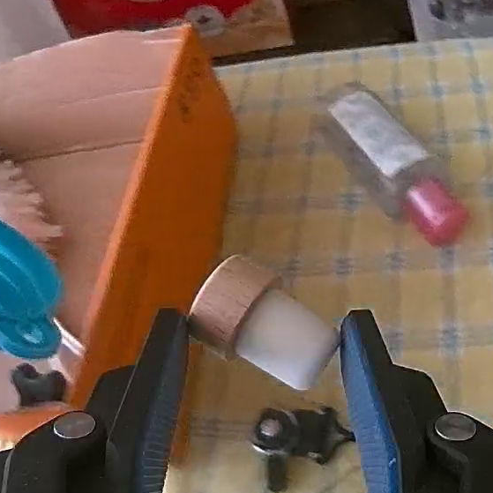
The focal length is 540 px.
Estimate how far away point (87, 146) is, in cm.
41.9
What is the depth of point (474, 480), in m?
0.064
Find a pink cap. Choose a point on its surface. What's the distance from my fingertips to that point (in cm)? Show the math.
Where the fingertips would meet: at (267, 330), depth ≈ 12.9 cm
Pink cap: at (430, 206), depth ≈ 27.7 cm
Forward = object depth − fingertip depth = 27.7 − 12.9 = 14.8 cm
Right of the fingertips ≈ 8.8 cm
Down from the fingertips ≈ -2.3 cm
Distance = √(forward² + right² + down²) = √(14.8² + 8.8² + (-2.3)²) = 17.4 cm
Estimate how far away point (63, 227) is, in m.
0.371
